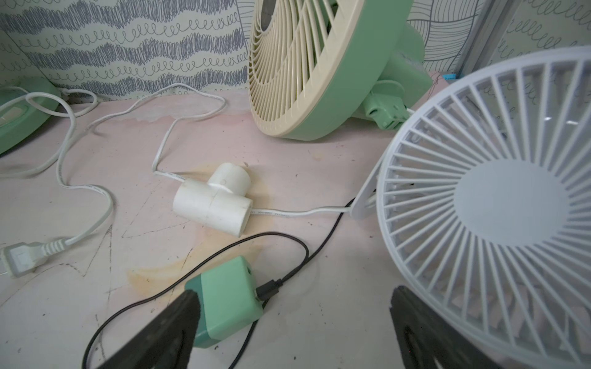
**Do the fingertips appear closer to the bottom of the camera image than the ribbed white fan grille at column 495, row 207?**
yes

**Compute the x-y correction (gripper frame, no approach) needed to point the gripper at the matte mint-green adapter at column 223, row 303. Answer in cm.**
left 4.6 centimeters, down 4.1 centimeters

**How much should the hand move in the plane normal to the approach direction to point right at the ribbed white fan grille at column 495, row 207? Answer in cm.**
right 9.9 centimeters, up 3.2 centimeters

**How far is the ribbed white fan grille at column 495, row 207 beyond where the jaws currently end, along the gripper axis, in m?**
approx. 0.024 meters

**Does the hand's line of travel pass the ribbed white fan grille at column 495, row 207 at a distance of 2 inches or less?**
no

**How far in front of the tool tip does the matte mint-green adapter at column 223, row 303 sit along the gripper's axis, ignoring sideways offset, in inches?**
approx. 1.0 inches

